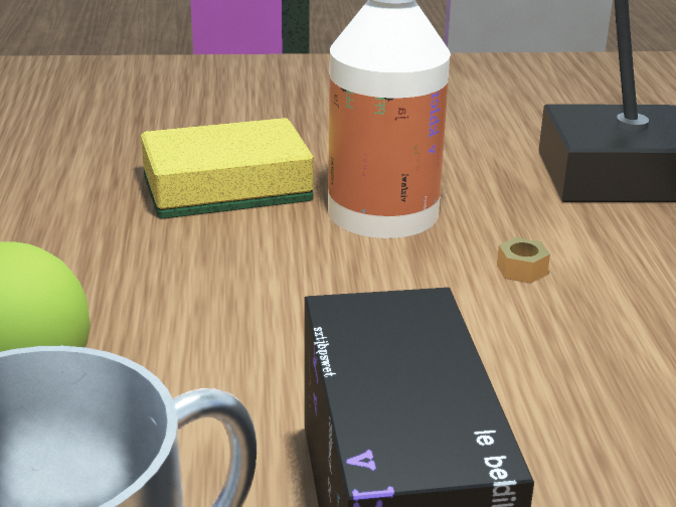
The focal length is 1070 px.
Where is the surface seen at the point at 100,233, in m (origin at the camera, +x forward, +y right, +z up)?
(0.639, -0.141, 0.012)

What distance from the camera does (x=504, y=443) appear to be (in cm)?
36.9

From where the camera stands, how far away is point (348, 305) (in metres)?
0.444

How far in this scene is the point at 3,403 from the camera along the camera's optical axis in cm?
36.9

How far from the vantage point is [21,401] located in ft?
1.217

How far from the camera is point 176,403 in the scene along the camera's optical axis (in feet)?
1.181

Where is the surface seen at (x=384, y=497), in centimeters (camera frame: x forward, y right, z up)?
(34.7, 1.5, -7.9)

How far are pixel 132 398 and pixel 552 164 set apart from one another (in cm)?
41.9

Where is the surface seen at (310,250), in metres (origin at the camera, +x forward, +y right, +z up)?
(0.626, -0.016, 0.001)

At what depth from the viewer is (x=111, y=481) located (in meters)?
0.389

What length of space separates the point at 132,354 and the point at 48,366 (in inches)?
6.63

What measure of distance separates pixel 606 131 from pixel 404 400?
1.188 ft

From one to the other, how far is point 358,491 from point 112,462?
9.4 centimetres

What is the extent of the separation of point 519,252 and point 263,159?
6.58 inches

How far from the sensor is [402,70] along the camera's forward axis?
1.931 ft

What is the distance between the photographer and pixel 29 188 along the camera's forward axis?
27.13 inches

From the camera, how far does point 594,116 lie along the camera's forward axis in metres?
0.712
